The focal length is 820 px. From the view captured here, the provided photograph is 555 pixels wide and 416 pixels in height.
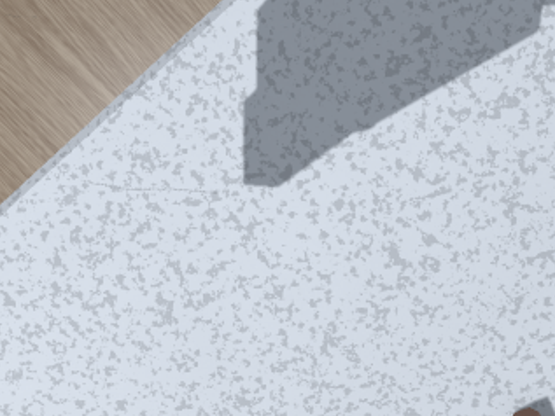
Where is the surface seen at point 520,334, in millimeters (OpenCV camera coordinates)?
(55, 29, 181)

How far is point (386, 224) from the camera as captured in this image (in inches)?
6.96

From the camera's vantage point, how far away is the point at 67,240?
0.610 ft

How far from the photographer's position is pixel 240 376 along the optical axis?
0.192m

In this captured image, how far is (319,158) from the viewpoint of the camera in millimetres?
174

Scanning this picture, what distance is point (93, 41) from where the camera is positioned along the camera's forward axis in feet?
3.106

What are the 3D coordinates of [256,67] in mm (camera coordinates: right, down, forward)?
(-4, -29, 170)

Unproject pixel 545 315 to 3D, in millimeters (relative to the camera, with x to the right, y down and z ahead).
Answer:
(60, 24, 179)

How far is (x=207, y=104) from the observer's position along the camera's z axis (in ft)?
0.568

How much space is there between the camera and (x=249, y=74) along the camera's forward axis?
170 millimetres

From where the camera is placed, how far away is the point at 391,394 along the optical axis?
18.9 cm

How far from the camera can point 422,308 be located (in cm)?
18.2
